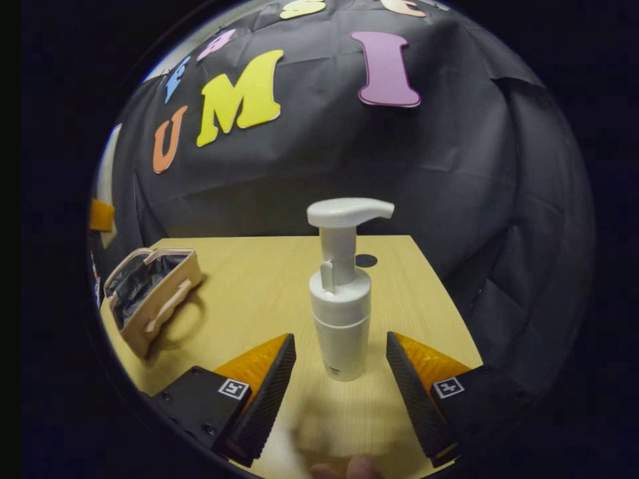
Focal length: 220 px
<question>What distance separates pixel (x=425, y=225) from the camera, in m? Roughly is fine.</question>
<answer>about 0.55 metres</answer>
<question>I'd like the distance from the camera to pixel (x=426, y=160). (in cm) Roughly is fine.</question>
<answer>about 46 centimetres</answer>
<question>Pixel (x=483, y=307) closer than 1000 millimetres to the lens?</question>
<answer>yes</answer>
